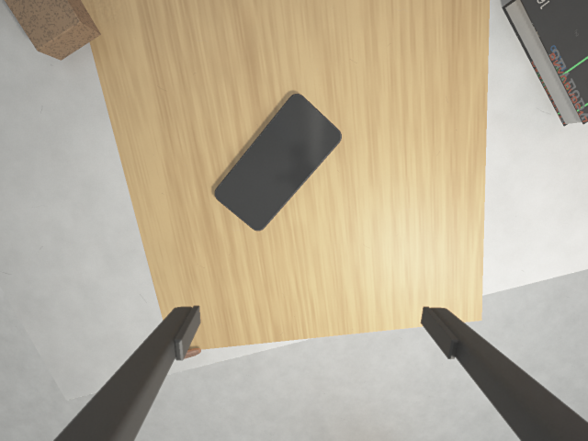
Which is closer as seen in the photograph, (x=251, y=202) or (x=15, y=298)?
(x=251, y=202)

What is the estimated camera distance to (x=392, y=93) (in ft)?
0.987

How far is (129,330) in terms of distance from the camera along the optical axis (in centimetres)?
37.2

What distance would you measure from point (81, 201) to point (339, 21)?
1.151 feet

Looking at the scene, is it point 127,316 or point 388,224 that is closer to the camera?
point 388,224

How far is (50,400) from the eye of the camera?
48.79 inches

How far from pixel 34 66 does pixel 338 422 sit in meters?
1.491

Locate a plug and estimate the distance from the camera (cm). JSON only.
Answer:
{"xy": [192, 353], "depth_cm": 36.8}

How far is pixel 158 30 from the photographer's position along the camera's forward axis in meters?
0.290

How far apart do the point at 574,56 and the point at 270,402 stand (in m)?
1.397

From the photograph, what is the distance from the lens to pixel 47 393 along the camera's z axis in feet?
4.041

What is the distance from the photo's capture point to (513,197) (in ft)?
1.066

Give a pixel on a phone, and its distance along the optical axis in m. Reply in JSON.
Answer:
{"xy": [277, 163], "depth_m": 0.311}

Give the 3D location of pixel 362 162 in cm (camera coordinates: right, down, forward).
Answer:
(7.7, -6.6, 31.8)

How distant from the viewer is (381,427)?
1.248 m

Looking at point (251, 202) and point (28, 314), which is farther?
point (28, 314)

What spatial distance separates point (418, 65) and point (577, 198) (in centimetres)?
24.1

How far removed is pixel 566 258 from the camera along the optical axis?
341 mm

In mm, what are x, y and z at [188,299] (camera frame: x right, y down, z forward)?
(-134, 102, 361)
